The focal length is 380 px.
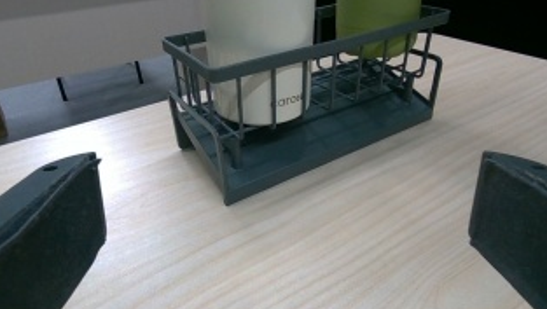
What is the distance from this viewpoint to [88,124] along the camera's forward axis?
398 mm

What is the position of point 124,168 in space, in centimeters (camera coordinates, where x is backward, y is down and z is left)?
(-32.9, 1.2, 13.1)

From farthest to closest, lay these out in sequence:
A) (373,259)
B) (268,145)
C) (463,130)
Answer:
(463,130) → (268,145) → (373,259)

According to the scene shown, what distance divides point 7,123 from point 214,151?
6.578 feet

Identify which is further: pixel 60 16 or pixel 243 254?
pixel 60 16

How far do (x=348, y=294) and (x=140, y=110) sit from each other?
1.017 ft

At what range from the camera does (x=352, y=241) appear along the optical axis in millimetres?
254

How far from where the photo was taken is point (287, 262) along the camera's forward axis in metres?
0.240

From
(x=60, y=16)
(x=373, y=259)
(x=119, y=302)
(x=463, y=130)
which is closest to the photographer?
(x=119, y=302)

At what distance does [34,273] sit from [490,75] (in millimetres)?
536

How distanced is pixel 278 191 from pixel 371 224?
0.074 m

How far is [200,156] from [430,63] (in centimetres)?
37.1

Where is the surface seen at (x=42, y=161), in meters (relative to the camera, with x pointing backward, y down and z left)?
(-0.343, 0.007, 0.215)

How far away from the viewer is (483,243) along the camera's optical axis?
0.310 feet

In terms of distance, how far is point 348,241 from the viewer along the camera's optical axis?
25.4cm

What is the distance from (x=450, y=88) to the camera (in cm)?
45.4

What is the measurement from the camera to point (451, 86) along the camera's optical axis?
457 mm

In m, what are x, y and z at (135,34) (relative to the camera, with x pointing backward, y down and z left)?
(-1.458, -0.478, 0.548)

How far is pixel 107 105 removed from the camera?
197.1 cm

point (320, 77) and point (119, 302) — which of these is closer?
point (119, 302)

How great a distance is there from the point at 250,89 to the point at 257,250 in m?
0.110

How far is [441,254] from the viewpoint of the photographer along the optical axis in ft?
0.799

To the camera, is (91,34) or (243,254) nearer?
(243,254)
